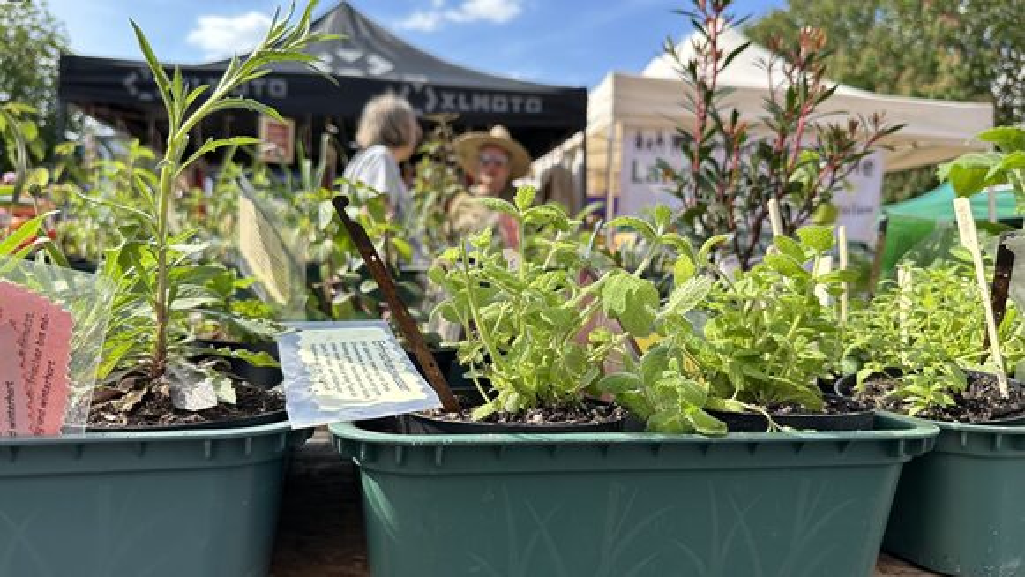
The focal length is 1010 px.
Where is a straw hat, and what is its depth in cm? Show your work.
Position in the image: (493, 140)
Endpoints: (456, 143), (530, 159)
Size in pixels = √((530 - 456)² + (159 - 143)²) = 76 px
Physical size ≈ 36.5 cm
Depth = focal length × physical size / size in pixels = 1010 × 36.5 / 76 = 485.1 cm
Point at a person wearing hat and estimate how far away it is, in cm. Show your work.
Position in the image: (487, 180)
Endpoints: (478, 230), (496, 126)
Size in pixels = √((496 - 478)² + (230 - 126)²) = 106 px
Physical size ≈ 49.3 cm
Depth = focal length × physical size / size in pixels = 1010 × 49.3 / 106 = 469.7 cm
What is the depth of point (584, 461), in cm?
123.0
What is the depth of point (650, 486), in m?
1.252
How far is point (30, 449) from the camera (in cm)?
116.9
